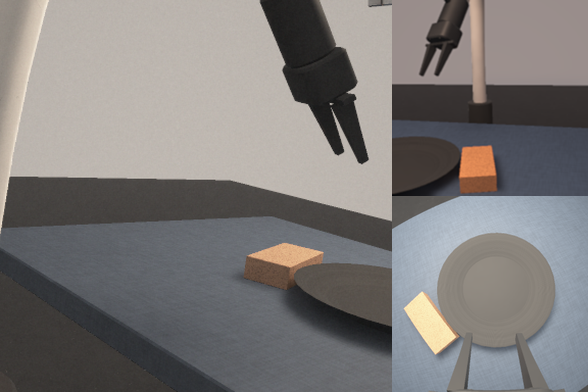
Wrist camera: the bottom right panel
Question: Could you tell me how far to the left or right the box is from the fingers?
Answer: Approximately 0.125 metres left.

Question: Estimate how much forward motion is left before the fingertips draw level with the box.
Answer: Still 0.134 metres.

